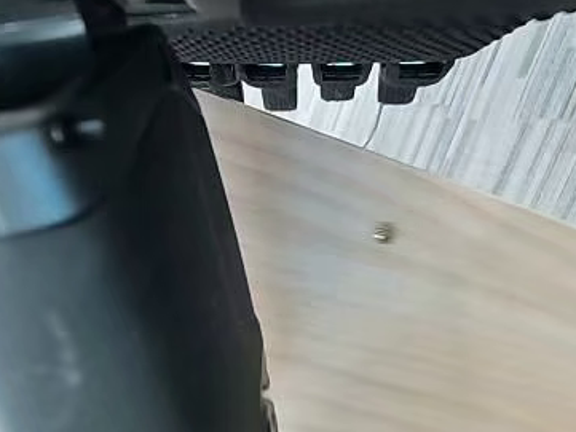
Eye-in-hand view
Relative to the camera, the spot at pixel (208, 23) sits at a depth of 6 cm.
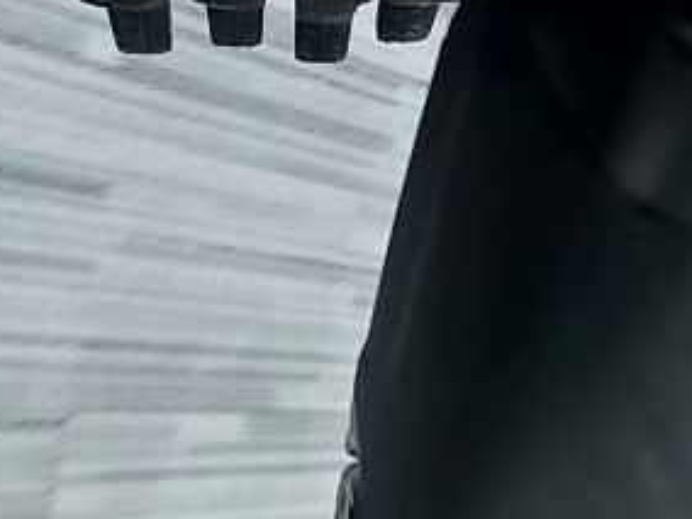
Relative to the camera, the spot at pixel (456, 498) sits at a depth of 6 cm.
